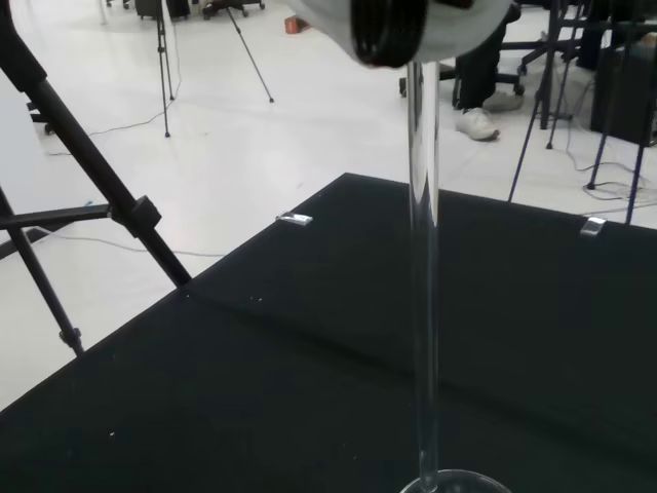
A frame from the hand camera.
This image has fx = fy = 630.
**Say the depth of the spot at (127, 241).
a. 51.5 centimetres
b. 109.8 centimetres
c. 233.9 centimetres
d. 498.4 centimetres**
c. 233.9 centimetres

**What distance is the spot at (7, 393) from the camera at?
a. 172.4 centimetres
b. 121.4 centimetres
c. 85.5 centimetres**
a. 172.4 centimetres

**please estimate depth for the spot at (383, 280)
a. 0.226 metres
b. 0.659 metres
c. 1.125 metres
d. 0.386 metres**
b. 0.659 metres

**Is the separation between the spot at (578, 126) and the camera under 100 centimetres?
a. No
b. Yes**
a. No

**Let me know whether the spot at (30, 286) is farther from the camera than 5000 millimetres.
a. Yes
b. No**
b. No

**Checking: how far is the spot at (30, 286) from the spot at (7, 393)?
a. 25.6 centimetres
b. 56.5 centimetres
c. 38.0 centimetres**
b. 56.5 centimetres

